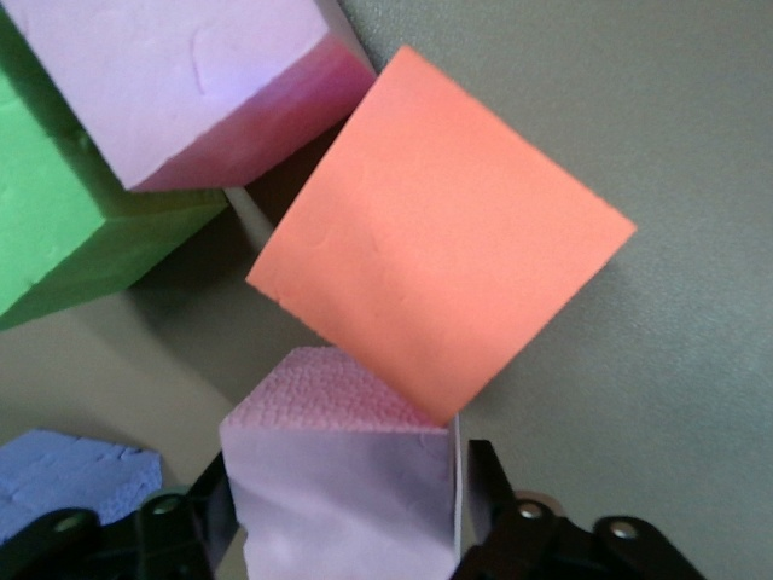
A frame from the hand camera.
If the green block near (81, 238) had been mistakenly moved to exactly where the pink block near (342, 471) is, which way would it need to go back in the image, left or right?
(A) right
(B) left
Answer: (B)
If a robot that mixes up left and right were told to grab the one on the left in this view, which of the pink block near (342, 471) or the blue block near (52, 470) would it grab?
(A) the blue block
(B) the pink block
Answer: (B)
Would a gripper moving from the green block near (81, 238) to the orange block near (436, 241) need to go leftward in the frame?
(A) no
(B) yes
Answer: (A)
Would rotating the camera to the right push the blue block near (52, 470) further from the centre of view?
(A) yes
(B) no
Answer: (A)
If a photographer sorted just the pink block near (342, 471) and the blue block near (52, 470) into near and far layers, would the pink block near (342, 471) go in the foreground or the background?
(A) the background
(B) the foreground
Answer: (B)
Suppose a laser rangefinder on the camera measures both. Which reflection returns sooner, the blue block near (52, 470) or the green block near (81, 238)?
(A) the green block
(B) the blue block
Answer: (A)
